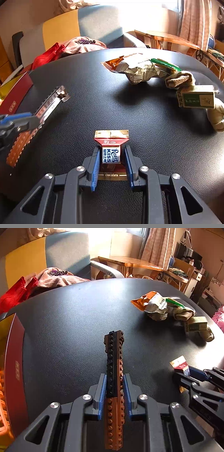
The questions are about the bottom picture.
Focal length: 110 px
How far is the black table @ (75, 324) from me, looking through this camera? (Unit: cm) It's about 22.6 centimetres away.
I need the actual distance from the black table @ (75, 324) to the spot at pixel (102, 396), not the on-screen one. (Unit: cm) They're about 18.2 centimetres apart.
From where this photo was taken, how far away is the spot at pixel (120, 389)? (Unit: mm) I'd say 107 millimetres.
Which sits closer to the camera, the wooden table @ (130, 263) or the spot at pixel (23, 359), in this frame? The spot at pixel (23, 359) is the nearer one.
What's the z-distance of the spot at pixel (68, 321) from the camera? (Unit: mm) Its depth is about 231 millimetres.
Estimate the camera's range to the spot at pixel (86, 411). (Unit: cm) Depth: 6.4 centimetres.
